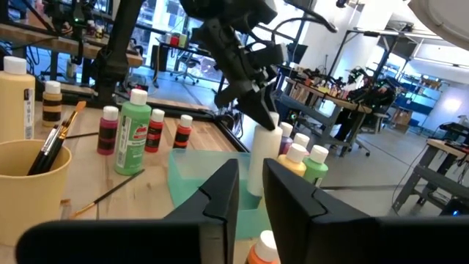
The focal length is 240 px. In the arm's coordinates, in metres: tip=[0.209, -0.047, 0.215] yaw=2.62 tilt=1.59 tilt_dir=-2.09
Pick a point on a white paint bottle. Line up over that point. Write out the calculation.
White paint bottle: at (256, 161)
Spot straight below the gripper: below the image
Gap right in the image ≈ 0.066 m
Gap up in the image ≈ 0.292 m
Image right, in the arm's axes = (cos(yaw), sin(yaw)) = (cos(2.62), sin(2.62)) = (-0.867, 0.498)
Image up, in the arm's axes = (-sin(yaw), cos(yaw)) = (-0.498, -0.867)
Move = gap right × image right + gap up × image up = 0.066 × (-0.867, 0.498) + 0.292 × (-0.498, -0.867) = (-0.203, -0.220) m
New position = tip + move = (0.209, -0.047) + (-0.203, -0.220) = (0.006, -0.267) m
Distance to move = √((-0.203)² + (-0.220)²) = 0.299 m
Lined up already (within 0.02 m)? 0.299 ≥ 0.02, so no
